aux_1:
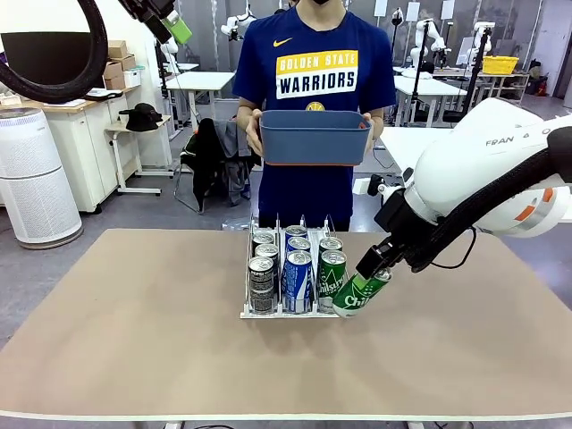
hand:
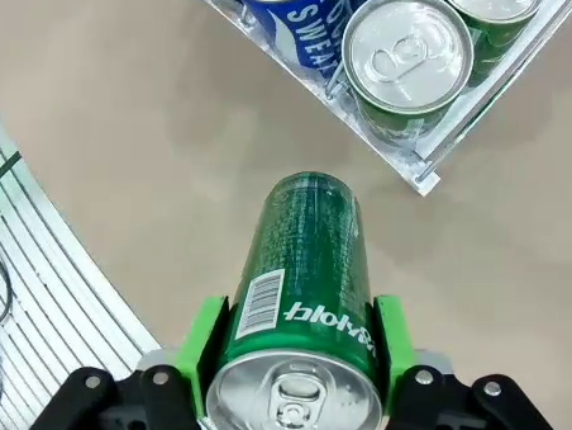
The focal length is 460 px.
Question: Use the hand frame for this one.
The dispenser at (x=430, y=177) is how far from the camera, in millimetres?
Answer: 283

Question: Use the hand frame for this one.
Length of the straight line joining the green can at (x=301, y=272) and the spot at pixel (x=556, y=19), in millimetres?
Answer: 273

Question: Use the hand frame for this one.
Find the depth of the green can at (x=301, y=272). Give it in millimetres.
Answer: 131

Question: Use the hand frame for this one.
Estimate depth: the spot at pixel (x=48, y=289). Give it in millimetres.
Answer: 482

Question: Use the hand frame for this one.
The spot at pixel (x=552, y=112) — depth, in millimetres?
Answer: 270

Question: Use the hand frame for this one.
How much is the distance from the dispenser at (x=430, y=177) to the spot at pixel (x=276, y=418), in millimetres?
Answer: 209

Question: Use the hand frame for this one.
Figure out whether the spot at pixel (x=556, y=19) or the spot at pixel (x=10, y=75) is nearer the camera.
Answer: spot at pixel (x=556, y=19)

